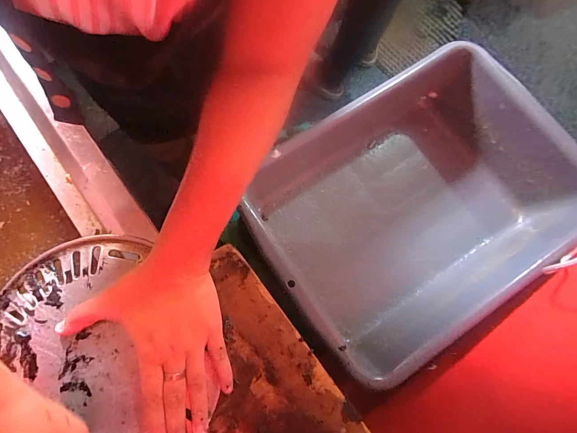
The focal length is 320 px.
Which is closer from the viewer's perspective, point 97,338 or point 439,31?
point 97,338

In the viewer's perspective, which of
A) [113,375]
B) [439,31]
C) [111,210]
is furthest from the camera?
[439,31]

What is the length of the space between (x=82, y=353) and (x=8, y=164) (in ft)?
1.056

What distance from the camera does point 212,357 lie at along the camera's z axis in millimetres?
291

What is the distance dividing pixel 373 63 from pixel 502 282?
130.0cm

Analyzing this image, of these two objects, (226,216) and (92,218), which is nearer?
(226,216)

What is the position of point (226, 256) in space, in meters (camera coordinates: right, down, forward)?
(-0.066, 0.042, 0.337)

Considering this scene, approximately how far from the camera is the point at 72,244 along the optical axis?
0.319m

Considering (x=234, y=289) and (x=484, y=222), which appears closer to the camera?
(x=234, y=289)

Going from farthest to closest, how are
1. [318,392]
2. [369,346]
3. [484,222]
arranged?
1. [484,222]
2. [369,346]
3. [318,392]

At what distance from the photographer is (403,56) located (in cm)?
173.4

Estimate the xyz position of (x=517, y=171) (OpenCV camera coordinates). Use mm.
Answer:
(444, -88, 688)

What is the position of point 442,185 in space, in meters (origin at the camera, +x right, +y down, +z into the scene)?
(0.332, -0.068, 0.753)

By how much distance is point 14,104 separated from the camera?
1.259ft

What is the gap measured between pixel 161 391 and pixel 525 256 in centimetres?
62.0

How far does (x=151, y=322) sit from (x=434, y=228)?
654 millimetres

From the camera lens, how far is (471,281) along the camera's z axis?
2.014ft

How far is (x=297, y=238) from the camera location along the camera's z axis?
0.637 m

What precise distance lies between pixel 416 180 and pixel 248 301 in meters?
0.564

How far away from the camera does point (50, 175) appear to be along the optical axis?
370 millimetres

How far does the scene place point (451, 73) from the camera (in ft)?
2.215

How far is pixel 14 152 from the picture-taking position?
430 mm

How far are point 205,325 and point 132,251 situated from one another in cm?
11.2
